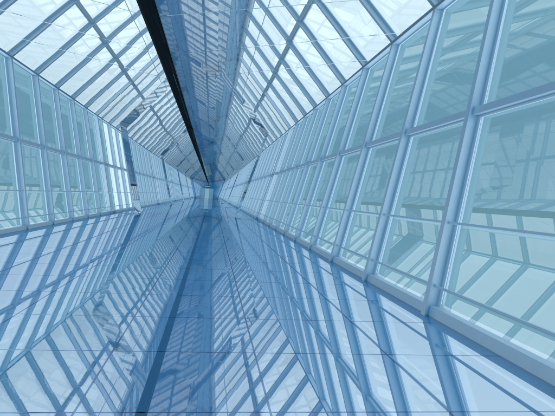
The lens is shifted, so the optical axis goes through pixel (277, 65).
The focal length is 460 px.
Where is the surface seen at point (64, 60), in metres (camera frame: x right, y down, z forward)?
(-5.31, -0.10, 11.42)

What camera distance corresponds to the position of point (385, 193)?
7.10 metres

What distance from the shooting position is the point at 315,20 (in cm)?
785

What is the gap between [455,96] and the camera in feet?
122

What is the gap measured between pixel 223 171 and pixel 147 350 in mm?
58217

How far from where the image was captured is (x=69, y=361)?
3.01 meters

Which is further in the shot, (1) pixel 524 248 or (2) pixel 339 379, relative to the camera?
(1) pixel 524 248

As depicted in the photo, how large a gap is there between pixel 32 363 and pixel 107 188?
19.9 m

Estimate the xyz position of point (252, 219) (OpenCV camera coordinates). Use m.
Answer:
(-1.21, 7.53, 22.43)

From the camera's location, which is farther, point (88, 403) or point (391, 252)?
point (391, 252)

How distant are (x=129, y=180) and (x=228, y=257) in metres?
15.2

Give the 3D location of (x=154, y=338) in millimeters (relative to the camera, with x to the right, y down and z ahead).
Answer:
(-958, 2128, 3566)

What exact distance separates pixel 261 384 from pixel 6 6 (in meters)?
7.67

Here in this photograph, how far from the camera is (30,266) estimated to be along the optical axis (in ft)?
21.0

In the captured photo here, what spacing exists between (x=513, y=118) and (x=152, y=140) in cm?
3040

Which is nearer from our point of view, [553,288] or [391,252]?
[391,252]

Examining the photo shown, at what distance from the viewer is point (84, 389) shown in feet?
8.55

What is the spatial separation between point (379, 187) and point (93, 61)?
2024cm

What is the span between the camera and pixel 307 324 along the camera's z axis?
166 inches

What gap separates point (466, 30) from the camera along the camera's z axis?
4174 cm

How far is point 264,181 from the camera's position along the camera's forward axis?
22978mm

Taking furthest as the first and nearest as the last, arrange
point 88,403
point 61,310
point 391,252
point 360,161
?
point 391,252, point 360,161, point 61,310, point 88,403

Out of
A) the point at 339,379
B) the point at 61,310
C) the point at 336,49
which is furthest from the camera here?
the point at 336,49
